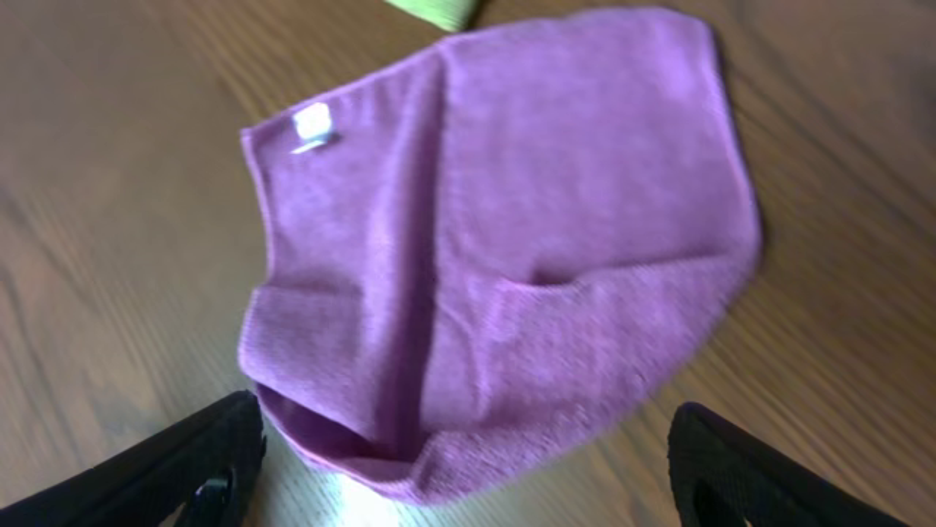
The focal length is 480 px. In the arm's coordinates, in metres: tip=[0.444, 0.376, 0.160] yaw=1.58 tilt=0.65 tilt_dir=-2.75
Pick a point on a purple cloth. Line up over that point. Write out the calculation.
Purple cloth: pixel (515, 239)
Where the gripper would land: (550, 377)
Gap right in the image ≈ -0.017 m
Gap up in the image ≈ 0.075 m
Image right, in the arm's axes = (cos(yaw), sin(yaw)) = (cos(1.58), sin(1.58)) = (-0.009, 1.000)
Image up, in the arm's axes = (-sin(yaw), cos(yaw)) = (-1.000, -0.009)
Move = gap right × image right + gap up × image up = -0.017 × (-0.009, 1.000) + 0.075 × (-1.000, -0.009) = (-0.075, -0.018) m
New position = tip + move = (0.444, 0.376) + (-0.075, -0.018) = (0.369, 0.358) m
Distance to move = √((-0.075)² + (-0.018)²) = 0.077 m
Lined up already (within 0.02 m)? 0.077 ≥ 0.02, so no
